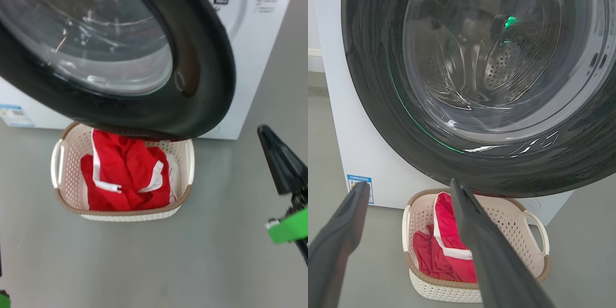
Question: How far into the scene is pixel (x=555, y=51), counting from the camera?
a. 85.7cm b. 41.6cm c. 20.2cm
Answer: b

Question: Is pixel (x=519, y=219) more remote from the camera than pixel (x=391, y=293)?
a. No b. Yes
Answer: b

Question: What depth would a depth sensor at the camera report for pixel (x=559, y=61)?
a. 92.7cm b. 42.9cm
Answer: b

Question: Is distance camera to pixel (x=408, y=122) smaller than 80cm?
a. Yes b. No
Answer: a

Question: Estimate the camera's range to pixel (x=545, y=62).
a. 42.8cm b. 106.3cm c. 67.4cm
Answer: a

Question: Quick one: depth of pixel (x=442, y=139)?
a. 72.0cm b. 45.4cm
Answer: b

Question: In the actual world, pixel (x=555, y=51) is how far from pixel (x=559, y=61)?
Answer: 2.2cm

